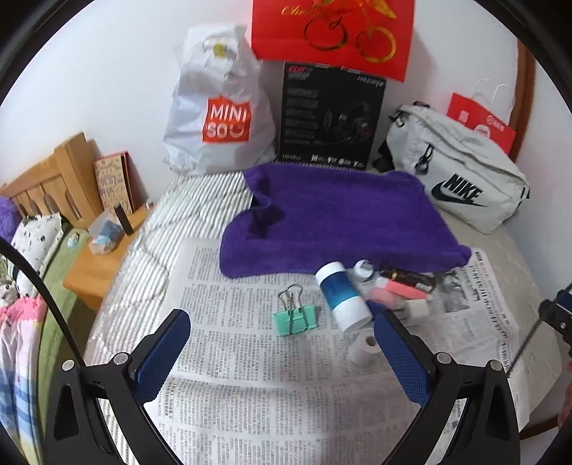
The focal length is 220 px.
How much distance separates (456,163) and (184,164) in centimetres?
57.4

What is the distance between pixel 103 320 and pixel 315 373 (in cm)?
26.9

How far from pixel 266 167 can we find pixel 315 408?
0.380 meters

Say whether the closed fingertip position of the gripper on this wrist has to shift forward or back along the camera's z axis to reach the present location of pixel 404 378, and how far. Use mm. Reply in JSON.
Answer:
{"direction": "back", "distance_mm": 61}

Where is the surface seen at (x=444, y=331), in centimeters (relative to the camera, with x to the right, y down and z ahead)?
(21.0, 10.6, 21.3)

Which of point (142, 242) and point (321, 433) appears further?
point (142, 242)

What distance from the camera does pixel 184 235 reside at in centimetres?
31.1

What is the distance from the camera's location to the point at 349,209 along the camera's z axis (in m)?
0.361

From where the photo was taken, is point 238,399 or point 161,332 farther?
point 238,399

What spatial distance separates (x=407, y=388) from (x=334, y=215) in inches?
11.98

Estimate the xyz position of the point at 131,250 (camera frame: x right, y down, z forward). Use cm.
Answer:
(-23.8, 0.3, 28.6)

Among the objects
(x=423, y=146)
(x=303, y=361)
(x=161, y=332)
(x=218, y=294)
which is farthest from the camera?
(x=423, y=146)

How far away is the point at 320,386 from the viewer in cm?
17.6

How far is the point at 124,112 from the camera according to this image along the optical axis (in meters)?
0.430

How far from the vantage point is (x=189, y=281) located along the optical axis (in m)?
0.255

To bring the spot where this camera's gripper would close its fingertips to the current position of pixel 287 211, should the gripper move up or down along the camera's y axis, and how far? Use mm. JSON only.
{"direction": "up", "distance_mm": 93}

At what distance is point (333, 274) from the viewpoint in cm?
23.3

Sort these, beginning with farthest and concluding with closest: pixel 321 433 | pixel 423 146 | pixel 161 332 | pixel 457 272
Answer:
pixel 423 146
pixel 457 272
pixel 321 433
pixel 161 332

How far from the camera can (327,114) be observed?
38.5cm

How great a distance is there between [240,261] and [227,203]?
150mm

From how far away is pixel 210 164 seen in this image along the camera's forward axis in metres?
0.402

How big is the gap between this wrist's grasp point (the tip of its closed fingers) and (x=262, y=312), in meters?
0.111

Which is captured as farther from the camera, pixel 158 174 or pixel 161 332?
pixel 158 174

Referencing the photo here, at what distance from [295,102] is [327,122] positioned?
80 millimetres

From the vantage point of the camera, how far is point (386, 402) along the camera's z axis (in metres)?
0.159

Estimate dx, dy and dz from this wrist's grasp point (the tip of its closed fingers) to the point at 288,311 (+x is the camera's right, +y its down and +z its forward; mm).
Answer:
(6, 29, 87)

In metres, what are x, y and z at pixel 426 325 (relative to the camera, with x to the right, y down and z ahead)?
(0.181, 0.096, 0.221)
